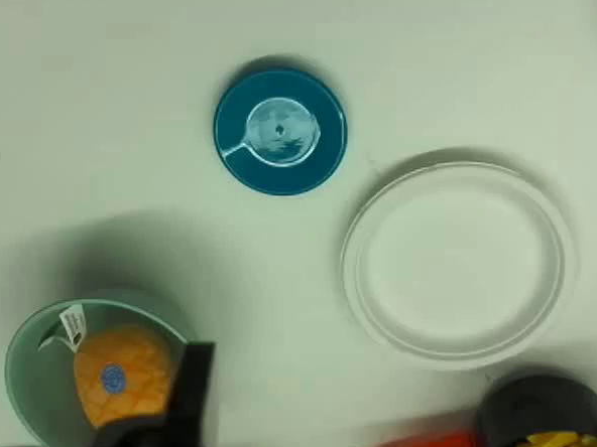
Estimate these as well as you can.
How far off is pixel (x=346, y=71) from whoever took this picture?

I'd say 53.6 centimetres.

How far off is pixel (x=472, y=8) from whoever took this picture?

I'd say 51.2 centimetres.

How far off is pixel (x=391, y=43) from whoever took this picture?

I'd say 52.6 centimetres.

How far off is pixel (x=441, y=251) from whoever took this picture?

I'd say 57.9 centimetres.

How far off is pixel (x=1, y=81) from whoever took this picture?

I'd say 56.1 centimetres.

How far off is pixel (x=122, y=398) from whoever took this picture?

I'd say 55.7 centimetres.

